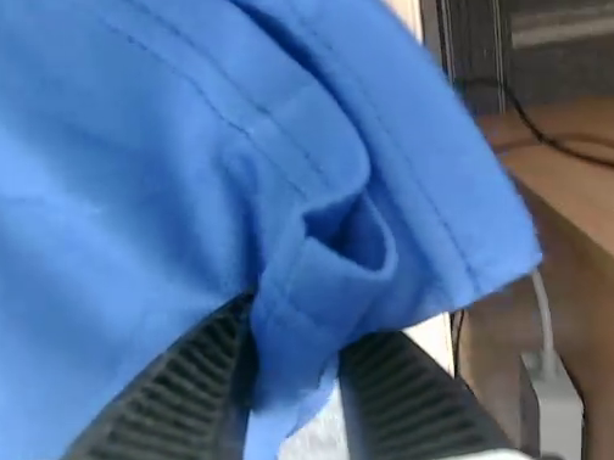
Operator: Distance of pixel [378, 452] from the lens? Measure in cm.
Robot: 8.5 cm
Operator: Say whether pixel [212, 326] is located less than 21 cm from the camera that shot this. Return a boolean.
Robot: true
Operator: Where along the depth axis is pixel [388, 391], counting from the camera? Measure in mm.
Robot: 96 mm
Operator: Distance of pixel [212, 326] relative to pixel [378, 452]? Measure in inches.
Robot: 1.7 in
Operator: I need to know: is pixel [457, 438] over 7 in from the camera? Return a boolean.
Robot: false
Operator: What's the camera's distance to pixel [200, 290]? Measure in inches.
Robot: 5.1 in
